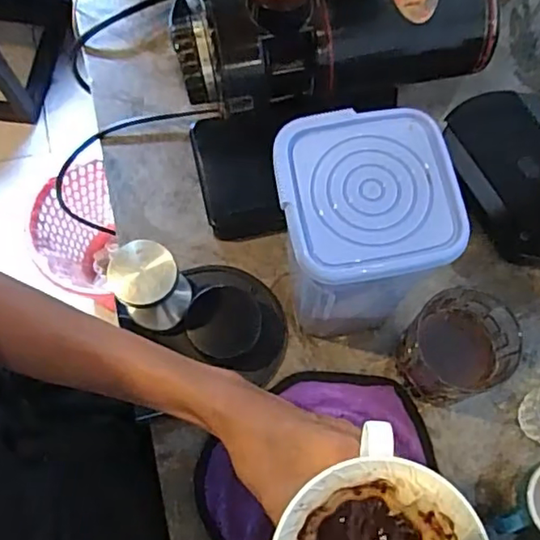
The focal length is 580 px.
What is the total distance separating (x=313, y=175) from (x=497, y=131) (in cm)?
29.5

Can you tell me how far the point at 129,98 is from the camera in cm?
60.0

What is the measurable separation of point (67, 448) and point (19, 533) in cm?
9.5

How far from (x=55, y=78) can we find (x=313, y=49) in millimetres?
1424

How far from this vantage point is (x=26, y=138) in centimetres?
166.4

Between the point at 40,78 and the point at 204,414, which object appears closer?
the point at 204,414

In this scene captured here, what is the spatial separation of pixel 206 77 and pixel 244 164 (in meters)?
0.159

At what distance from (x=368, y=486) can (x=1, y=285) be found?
0.272 meters

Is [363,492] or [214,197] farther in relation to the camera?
[214,197]

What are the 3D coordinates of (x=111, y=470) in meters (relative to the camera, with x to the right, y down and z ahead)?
(-0.121, 0.155, 0.445)

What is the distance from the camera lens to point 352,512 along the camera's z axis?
32.3cm

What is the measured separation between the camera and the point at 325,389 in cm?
49.2

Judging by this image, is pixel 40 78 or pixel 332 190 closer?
pixel 332 190

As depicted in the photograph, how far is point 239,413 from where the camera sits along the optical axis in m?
0.384

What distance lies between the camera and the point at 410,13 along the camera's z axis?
37.6 centimetres

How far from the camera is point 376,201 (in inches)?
13.69

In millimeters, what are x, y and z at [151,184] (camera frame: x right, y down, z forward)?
(-111, -81, 563)

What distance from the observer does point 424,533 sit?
32.1 centimetres

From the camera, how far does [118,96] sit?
60.3cm

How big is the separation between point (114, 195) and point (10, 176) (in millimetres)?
1239

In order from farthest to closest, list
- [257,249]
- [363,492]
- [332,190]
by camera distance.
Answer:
[257,249]
[332,190]
[363,492]

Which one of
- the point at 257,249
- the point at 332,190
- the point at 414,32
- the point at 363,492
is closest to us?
the point at 363,492

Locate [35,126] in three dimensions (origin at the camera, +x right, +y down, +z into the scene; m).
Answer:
(-0.640, -0.390, 1.651)
